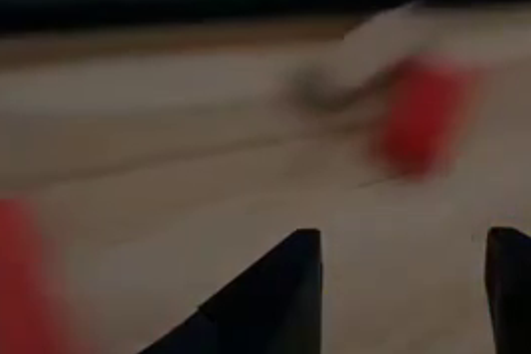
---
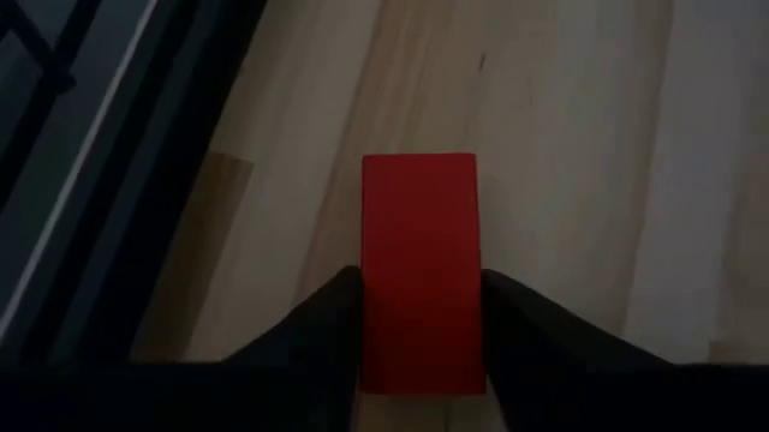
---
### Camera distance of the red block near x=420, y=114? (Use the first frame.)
289 millimeters

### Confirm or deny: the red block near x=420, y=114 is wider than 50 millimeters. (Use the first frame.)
Nope

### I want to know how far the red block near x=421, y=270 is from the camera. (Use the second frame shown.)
93 millimeters

